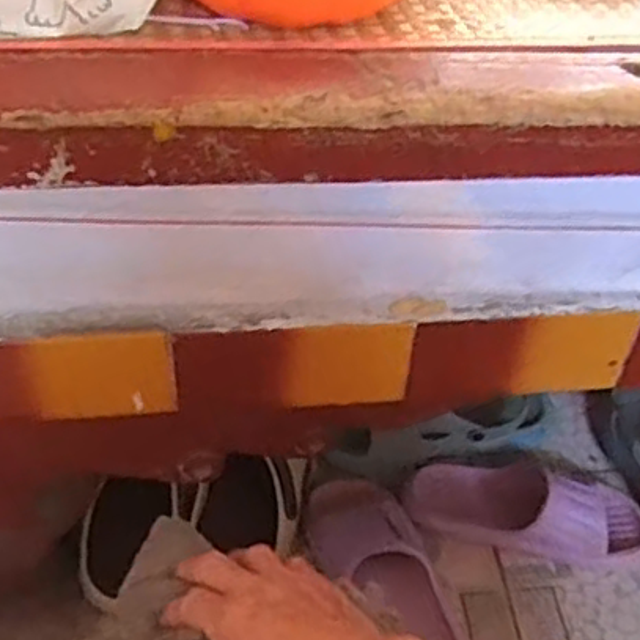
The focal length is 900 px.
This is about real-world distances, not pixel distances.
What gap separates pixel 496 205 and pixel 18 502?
0.39 m

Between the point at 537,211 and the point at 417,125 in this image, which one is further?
the point at 537,211

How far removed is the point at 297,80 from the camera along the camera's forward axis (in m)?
0.45

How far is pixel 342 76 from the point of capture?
0.45m

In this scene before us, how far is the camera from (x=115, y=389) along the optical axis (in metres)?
0.56

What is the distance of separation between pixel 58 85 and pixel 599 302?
34.7 cm

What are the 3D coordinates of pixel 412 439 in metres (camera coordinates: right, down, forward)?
(0.104, 0.133, 1.003)

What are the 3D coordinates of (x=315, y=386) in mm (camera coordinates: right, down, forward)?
(-3, 44, 600)

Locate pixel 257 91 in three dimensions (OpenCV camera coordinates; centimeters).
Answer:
(-3.1, -11.3, 44.0)

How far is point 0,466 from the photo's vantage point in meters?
0.60

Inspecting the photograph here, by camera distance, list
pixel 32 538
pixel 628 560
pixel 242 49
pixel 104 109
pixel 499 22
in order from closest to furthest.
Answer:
pixel 104 109 → pixel 242 49 → pixel 499 22 → pixel 32 538 → pixel 628 560

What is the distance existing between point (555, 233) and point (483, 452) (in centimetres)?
47.8

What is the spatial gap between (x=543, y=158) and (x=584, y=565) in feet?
1.96

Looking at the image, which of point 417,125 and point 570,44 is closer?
point 417,125

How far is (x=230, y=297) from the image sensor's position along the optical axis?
0.54 m

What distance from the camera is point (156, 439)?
2.079ft

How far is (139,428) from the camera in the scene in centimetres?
62.8

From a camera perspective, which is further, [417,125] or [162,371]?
[162,371]

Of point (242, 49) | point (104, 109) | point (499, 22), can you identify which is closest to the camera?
point (104, 109)

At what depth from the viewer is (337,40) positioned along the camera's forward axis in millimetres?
493

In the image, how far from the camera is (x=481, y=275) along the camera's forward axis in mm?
553

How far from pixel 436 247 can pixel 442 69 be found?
11.8 centimetres

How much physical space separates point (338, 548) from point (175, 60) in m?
0.58
